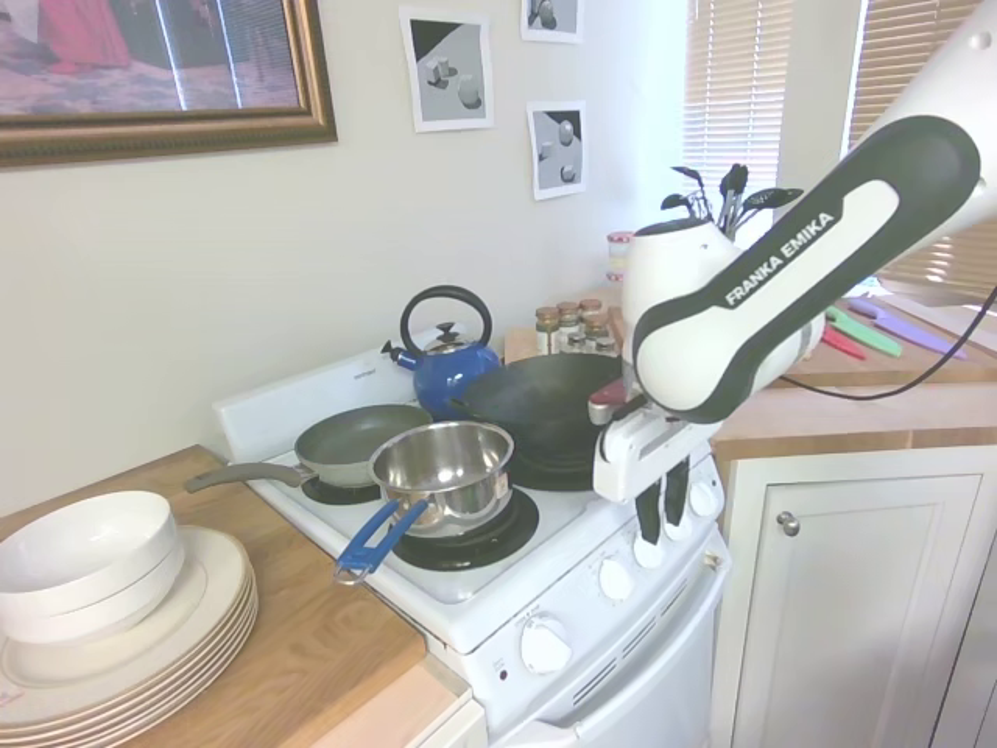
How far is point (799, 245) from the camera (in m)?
0.38
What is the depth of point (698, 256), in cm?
52.7
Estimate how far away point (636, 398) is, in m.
0.60
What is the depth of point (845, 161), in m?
0.36
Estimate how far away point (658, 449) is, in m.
0.61
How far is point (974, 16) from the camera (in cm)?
33.5
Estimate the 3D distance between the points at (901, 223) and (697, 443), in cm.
36.4
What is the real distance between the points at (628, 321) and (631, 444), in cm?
11.7
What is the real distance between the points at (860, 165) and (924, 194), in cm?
3.6
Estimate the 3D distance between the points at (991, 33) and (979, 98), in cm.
3.4
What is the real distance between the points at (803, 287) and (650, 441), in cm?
25.7
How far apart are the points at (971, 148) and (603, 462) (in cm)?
36.7
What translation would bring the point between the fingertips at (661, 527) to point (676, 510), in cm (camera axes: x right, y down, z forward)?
1.6, -2.1, -0.7
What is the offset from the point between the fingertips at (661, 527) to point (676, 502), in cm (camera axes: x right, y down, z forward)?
1.5, -3.1, -1.1
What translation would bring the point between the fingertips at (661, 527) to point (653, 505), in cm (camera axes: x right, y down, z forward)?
-2.1, -3.5, -4.7
